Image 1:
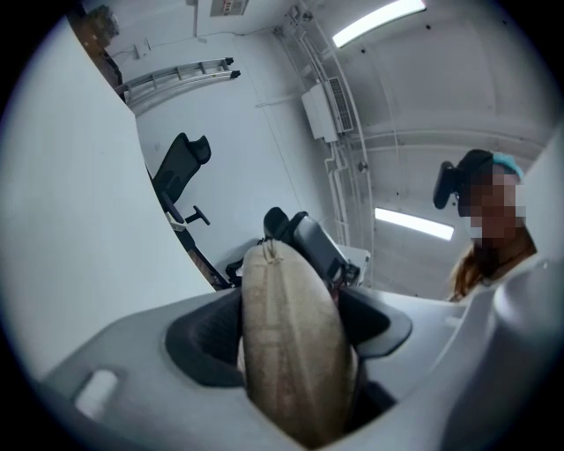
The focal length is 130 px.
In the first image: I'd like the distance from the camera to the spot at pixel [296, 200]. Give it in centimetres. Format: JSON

{"value_cm": 242}

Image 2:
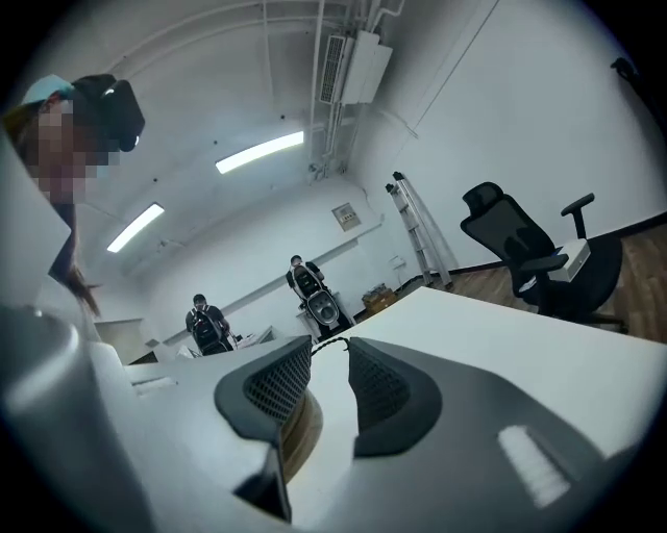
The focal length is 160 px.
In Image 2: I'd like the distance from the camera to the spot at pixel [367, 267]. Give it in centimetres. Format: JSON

{"value_cm": 292}

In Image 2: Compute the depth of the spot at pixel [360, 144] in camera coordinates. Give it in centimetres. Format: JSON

{"value_cm": 242}

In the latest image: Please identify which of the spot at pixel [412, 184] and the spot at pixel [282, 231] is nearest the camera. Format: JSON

{"value": "spot at pixel [412, 184]"}

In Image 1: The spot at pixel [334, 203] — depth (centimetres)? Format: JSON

{"value_cm": 242}

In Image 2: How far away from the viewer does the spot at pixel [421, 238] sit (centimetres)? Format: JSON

{"value_cm": 224}

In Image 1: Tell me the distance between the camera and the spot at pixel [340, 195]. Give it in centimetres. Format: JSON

{"value_cm": 220}

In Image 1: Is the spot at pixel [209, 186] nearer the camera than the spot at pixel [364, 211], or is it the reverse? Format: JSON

{"value": "spot at pixel [209, 186]"}

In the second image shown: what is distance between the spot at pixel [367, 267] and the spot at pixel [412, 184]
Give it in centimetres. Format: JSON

{"value_cm": 160}

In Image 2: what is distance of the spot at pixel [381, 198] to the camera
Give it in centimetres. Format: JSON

{"value_cm": 273}

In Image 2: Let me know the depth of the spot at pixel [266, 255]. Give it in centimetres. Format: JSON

{"value_cm": 268}

